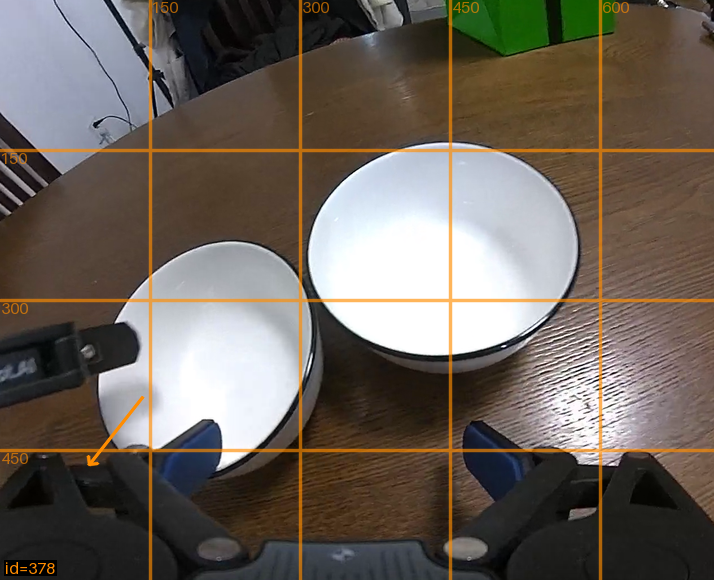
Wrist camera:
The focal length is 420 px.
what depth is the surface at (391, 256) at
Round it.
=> Relative to the camera, the surface at (391, 256) sits at a depth of 21 centimetres.
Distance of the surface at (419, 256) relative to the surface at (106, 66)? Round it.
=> Going straight from the surface at (106, 66) to the surface at (419, 256) covers 159 centimetres.
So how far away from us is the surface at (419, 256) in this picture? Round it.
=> The surface at (419, 256) lies at roughly 22 centimetres from the camera.
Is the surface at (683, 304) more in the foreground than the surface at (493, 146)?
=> Yep.
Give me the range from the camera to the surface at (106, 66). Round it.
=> In this image, the depth of the surface at (106, 66) is roughly 119 centimetres.
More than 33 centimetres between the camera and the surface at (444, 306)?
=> Nope.
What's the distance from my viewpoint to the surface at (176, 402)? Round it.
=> Seen from the camera, the surface at (176, 402) lies at a depth of 19 centimetres.
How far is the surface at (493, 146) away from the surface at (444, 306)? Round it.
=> Measured in 3D, the distance from the surface at (493, 146) to the surface at (444, 306) is 14 centimetres.
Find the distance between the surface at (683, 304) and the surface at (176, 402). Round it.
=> Going straight from the surface at (683, 304) to the surface at (176, 402) covers 28 centimetres.
